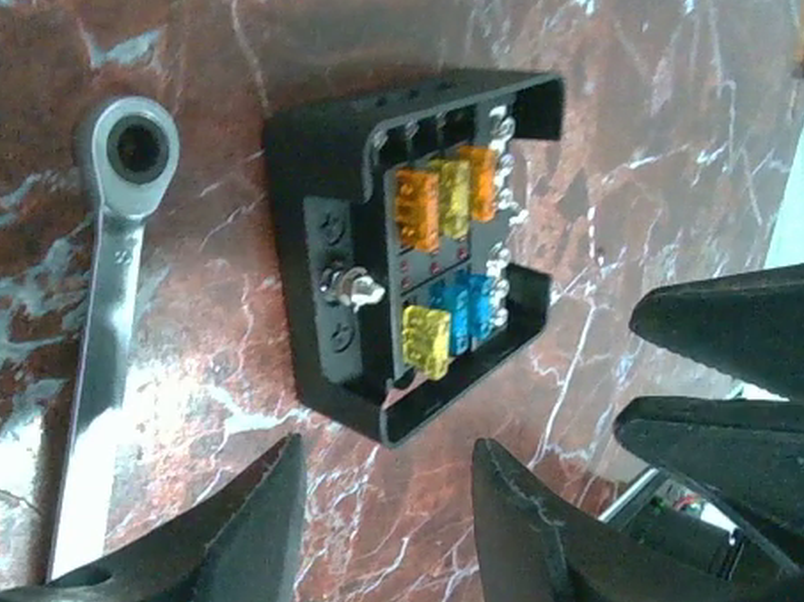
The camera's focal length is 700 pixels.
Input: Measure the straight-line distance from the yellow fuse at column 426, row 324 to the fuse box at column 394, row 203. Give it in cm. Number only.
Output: 3.3
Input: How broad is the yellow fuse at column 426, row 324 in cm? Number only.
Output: 1.2
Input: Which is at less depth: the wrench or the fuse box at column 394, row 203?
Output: wrench
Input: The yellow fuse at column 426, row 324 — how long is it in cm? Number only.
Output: 1.8
